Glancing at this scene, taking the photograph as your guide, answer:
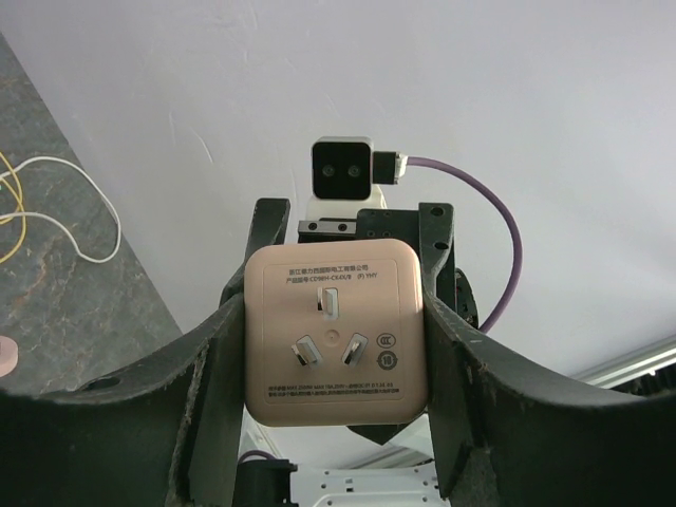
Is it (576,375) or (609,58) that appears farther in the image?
(576,375)

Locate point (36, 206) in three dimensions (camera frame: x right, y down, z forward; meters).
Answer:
(-0.367, -0.058, 0.488)

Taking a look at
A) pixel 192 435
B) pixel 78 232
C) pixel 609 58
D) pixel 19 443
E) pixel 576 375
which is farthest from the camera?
pixel 576 375

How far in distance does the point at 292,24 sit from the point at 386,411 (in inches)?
25.03

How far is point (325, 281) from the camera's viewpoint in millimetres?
125

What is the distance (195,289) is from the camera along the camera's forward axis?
0.70 m

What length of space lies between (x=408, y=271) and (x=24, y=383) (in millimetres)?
424

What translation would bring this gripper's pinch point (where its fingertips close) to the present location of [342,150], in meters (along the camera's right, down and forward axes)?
(0.001, -0.090, 0.133)

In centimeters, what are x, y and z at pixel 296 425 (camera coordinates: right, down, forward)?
(-1.4, 4.9, 11.9)

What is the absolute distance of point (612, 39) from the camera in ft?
2.04

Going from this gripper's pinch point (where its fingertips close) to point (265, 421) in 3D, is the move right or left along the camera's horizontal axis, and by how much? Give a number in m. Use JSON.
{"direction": "left", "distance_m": 0.021}

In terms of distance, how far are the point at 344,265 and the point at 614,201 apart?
725mm

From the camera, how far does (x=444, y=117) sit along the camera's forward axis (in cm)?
64.8

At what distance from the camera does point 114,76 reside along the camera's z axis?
0.62m

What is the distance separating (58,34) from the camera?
60.5 centimetres

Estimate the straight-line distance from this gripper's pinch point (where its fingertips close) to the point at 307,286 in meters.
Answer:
0.03

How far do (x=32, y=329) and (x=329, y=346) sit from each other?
43.0cm

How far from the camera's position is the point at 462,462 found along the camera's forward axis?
100 millimetres

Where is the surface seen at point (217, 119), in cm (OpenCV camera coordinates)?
(-19.8, -21.0, 64.2)

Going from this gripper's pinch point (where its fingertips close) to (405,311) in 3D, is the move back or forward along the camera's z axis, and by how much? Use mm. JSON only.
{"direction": "back", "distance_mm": 26}

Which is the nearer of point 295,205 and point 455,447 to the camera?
point 455,447

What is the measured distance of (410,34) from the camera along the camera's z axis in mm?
617

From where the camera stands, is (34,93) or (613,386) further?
(613,386)

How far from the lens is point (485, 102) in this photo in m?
0.64

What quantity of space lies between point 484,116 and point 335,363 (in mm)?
626

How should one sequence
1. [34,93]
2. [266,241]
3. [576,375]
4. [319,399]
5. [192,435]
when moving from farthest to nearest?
[576,375]
[34,93]
[266,241]
[319,399]
[192,435]

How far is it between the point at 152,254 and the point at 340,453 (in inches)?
20.21
